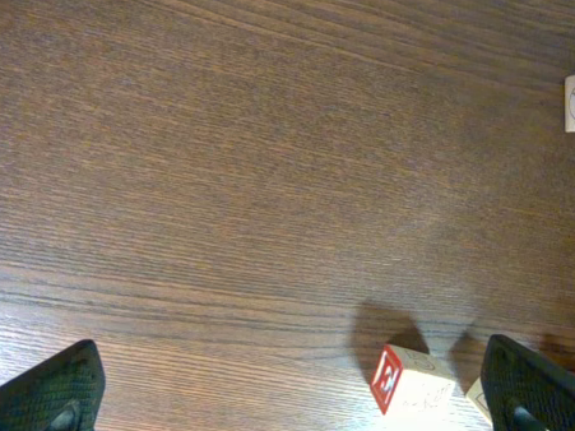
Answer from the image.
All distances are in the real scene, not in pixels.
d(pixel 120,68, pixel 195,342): 0.150 meters.
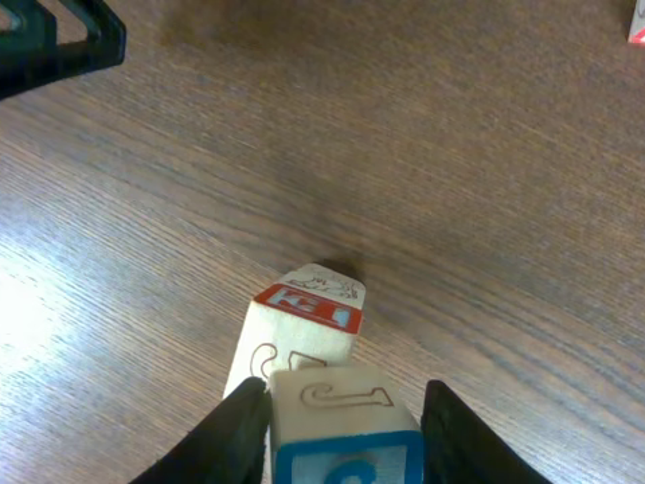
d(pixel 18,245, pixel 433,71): 0.220 meters.
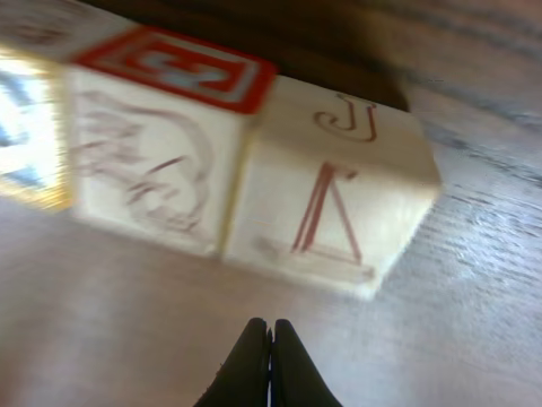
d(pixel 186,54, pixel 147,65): 0.011 meters.
